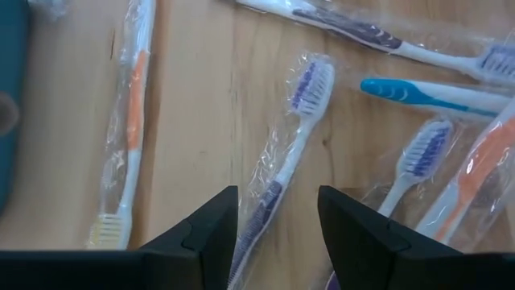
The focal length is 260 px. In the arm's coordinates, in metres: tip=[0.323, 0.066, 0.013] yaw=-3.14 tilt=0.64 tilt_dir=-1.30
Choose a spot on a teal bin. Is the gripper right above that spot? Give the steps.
Teal bin: pixel (18, 52)
Spot straight below the gripper: (288, 197)
Gap right in the image ≈ -0.173 m
Gap up in the image ≈ 0.095 m
Image right, in the arm's axes = (cos(yaw), sin(yaw)) = (cos(-3.14), sin(-3.14)) = (-1.000, -0.002)
Image up, in the arm's axes = (-sin(yaw), cos(yaw)) = (0.002, -1.000)
Move = gap right × image right + gap up × image up = -0.173 × (-1.000, -0.002) + 0.095 × (0.002, -1.000) = (0.173, -0.095) m
Target = tip + move = (0.323, 0.066) + (0.173, -0.095) = (0.496, -0.029) m
Distance to move = √(0.173² + (-0.095)²) = 0.197 m
Lined up (within 0.02 m)? 0.197 ≥ 0.02, so no
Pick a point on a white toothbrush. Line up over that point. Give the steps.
White toothbrush: pixel (419, 162)
Spot straight below the gripper: (288, 197)
Gap right in the image ≈ 0.064 m
Gap up in the image ≈ 0.016 m
Image right, in the arm's axes = (cos(yaw), sin(yaw)) = (cos(-3.14), sin(-3.14)) = (-1.000, -0.002)
Image up, in the arm's axes = (-sin(yaw), cos(yaw)) = (0.002, -1.000)
Move = gap right × image right + gap up × image up = 0.064 × (-1.000, -0.002) + 0.016 × (0.002, -1.000) = (-0.064, -0.016) m
Target = tip + move = (0.323, 0.066) + (-0.064, -0.016) = (0.259, 0.050) m
Distance to move = √((-0.064)² + (-0.016)²) = 0.066 m
Lined up to begin with (within 0.02 m)? 0.066 ≥ 0.02, so no
